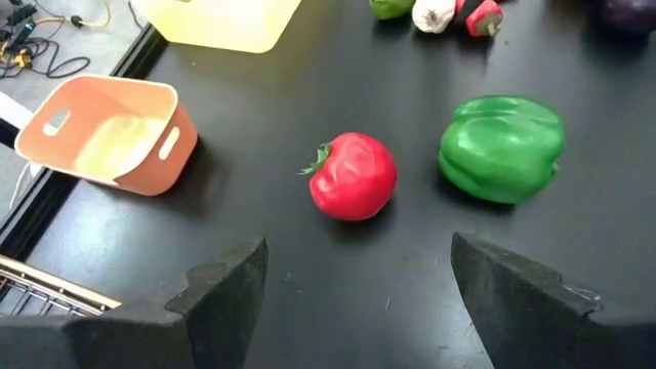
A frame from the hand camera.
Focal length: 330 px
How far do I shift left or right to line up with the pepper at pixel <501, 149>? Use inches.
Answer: Just about 4.1 in to the right.
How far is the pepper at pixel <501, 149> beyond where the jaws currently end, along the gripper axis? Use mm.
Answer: That'd be 122 mm.
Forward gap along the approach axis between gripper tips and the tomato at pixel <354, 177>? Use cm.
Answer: 12.7 cm along the approach axis.
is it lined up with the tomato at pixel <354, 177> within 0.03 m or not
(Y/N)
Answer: Y
